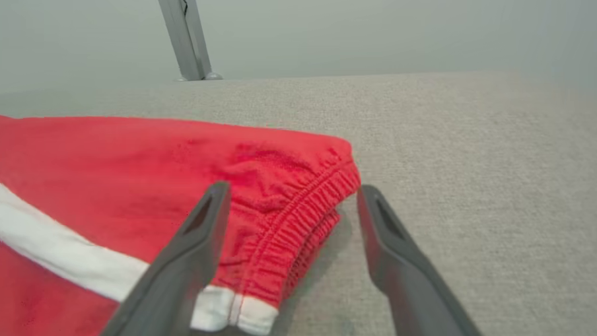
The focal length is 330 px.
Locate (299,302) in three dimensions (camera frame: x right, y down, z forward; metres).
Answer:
(0.000, 0.066, 0.158)

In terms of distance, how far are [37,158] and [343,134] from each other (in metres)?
0.21

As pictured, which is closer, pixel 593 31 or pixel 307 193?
pixel 307 193

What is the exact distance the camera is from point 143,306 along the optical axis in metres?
0.06

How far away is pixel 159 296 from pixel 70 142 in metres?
0.17

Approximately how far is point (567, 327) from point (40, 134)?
1.010 ft

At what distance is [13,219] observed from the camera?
0.503 feet

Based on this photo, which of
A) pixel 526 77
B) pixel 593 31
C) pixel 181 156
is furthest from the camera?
pixel 593 31

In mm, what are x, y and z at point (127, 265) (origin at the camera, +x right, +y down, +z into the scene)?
(-76, 43, 140)

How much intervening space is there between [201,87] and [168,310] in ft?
1.11

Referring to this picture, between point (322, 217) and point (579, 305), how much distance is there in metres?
0.13

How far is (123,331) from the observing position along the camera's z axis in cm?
5.9

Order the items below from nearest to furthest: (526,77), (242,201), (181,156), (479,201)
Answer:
(242,201), (181,156), (479,201), (526,77)

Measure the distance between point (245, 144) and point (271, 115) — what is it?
0.413 feet

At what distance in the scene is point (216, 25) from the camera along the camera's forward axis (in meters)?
0.62

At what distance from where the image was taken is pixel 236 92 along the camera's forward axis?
1.141ft

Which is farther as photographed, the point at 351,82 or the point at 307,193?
the point at 351,82

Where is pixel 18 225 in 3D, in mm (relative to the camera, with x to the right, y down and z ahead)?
(-137, 28, 152)

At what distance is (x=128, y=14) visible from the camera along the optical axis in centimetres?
60.6

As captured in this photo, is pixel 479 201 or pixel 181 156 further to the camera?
pixel 479 201

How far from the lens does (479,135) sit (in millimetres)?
258

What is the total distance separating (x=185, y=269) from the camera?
0.07 m

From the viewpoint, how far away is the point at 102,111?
328 millimetres
